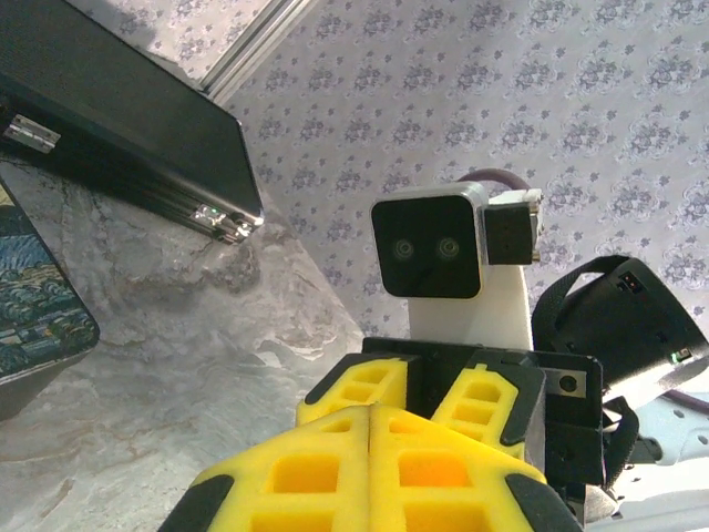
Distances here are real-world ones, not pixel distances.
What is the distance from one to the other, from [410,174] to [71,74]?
479 millimetres

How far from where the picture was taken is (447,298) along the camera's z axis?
0.175 meters

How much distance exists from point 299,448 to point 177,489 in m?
0.299

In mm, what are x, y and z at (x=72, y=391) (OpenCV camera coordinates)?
(-196, 85, 294)

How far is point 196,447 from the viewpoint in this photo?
1.125ft

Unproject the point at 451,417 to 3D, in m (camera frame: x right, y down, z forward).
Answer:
(0.026, 0.042, 0.121)

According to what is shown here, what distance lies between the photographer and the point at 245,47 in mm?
775

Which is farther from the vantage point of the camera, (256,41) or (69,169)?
(256,41)

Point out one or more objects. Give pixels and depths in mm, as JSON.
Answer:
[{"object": "black case", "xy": [123, 123], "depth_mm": 402}]

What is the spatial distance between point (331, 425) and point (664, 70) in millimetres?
699

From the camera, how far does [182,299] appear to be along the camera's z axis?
1.389 ft

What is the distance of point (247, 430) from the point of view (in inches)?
15.47

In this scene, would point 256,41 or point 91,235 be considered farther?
point 256,41

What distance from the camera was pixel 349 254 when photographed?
77.2 centimetres

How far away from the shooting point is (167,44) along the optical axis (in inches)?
27.17

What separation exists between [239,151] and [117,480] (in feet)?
1.325

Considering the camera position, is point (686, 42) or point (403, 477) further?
point (686, 42)

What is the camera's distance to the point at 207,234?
504 millimetres
